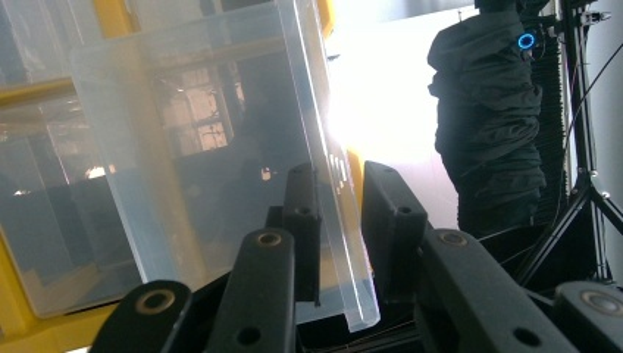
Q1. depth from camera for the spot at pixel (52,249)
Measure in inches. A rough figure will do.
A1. About 7 inches from the camera.

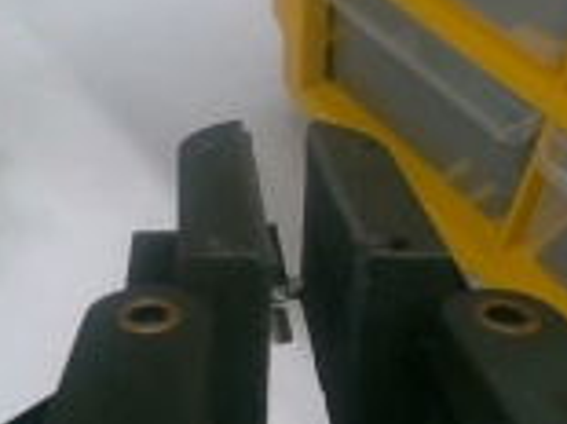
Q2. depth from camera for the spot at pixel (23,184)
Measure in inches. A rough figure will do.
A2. About 15 inches from the camera.

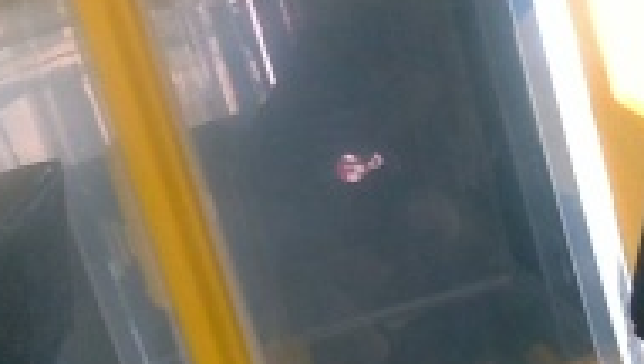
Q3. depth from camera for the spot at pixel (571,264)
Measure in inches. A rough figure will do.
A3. About 6 inches from the camera.

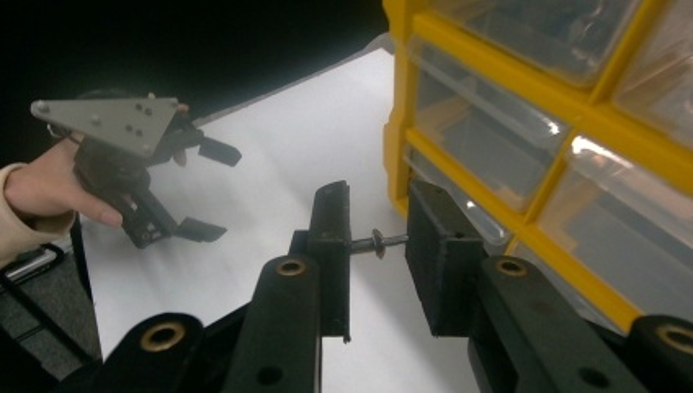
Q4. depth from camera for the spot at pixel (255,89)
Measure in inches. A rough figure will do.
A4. About 22 inches from the camera.

